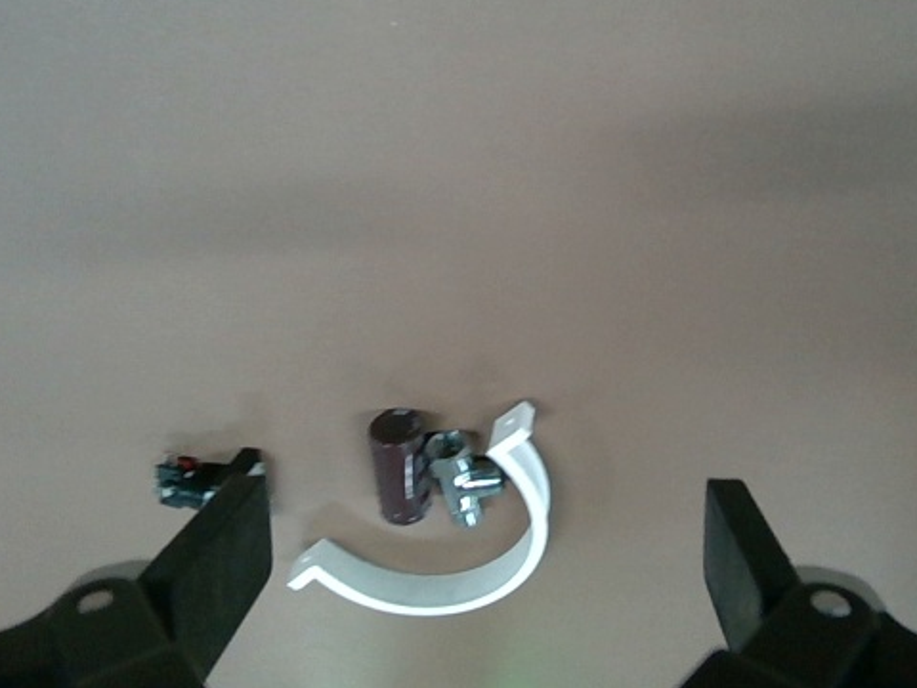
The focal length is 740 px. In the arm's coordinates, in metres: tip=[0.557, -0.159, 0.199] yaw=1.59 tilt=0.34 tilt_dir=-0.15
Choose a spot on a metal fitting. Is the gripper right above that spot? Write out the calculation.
Metal fitting: pixel (467, 474)
Going straight down, the gripper lands at: (535, 193)
Error right in the image ≈ -0.040 m
Error up in the image ≈ -0.162 m
Image right, in the arm's axes = (cos(yaw), sin(yaw)) = (cos(1.59), sin(1.59)) = (-0.019, 1.000)
Image up, in the arm's axes = (-sin(yaw), cos(yaw)) = (-1.000, -0.019)
Move = error right × image right + error up × image up = -0.040 × (-0.019, 1.000) + (-0.162) × (-1.000, -0.019) = (0.163, -0.037) m
Goal = tip + move = (0.557, -0.159) + (0.163, -0.037) = (0.720, -0.196) m
Length of the move = √(0.163² + (-0.037)²) = 0.167 m
Lined up (within 0.02 m)? 0.167 ≥ 0.02, so no
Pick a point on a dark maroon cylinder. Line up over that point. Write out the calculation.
Dark maroon cylinder: pixel (398, 467)
Going straight down, the gripper lands at: (535, 193)
Error right in the image ≈ -0.075 m
Error up in the image ≈ -0.149 m
Image right, in the arm's axes = (cos(yaw), sin(yaw)) = (cos(1.59), sin(1.59)) = (-0.019, 1.000)
Image up, in the arm's axes = (-sin(yaw), cos(yaw)) = (-1.000, -0.019)
Move = error right × image right + error up × image up = -0.075 × (-0.019, 1.000) + (-0.149) × (-1.000, -0.019) = (0.150, -0.072) m
Goal = tip + move = (0.557, -0.159) + (0.150, -0.072) = (0.707, -0.231) m
Length of the move = √(0.150² + (-0.072)²) = 0.166 m
Lined up to begin with (within 0.02 m)? 0.166 ≥ 0.02, so no
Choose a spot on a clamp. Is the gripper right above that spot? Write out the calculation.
Clamp: pixel (444, 583)
Going straight down, the gripper lands at: (535, 193)
Error right in the image ≈ -0.063 m
Error up in the image ≈ -0.264 m
Image right, in the arm's axes = (cos(yaw), sin(yaw)) = (cos(1.59), sin(1.59)) = (-0.019, 1.000)
Image up, in the arm's axes = (-sin(yaw), cos(yaw)) = (-1.000, -0.019)
Move = error right × image right + error up × image up = -0.063 × (-0.019, 1.000) + (-0.264) × (-1.000, -0.019) = (0.265, -0.058) m
Goal = tip + move = (0.557, -0.159) + (0.265, -0.058) = (0.822, -0.217) m
Length of the move = √(0.265² + (-0.058)²) = 0.271 m
Lined up (within 0.02 m)? 0.271 ≥ 0.02, so no
